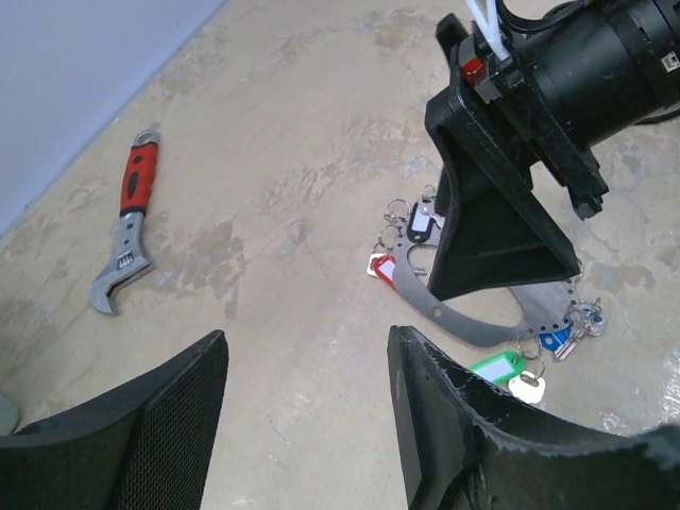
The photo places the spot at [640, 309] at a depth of 14.0 inches.
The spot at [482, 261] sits 9.0 inches from the camera.
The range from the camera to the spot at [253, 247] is 18.2 inches.
